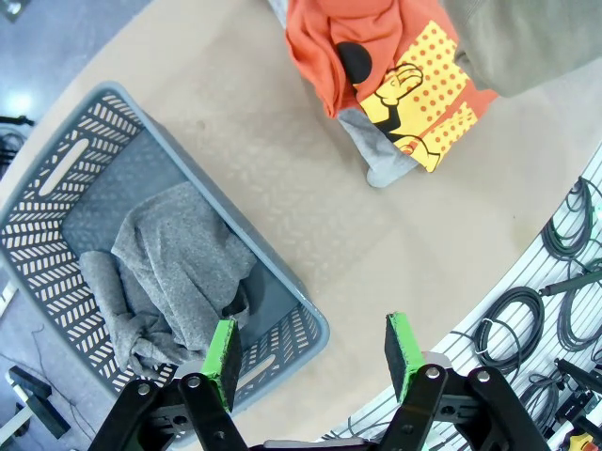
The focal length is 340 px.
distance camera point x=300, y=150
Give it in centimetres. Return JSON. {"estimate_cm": 38}
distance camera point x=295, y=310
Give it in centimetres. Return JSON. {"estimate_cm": 38}
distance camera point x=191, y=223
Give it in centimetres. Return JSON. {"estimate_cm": 33}
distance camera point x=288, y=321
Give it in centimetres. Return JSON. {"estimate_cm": 37}
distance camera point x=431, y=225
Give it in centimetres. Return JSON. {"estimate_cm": 40}
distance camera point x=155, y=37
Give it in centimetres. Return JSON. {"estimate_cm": 36}
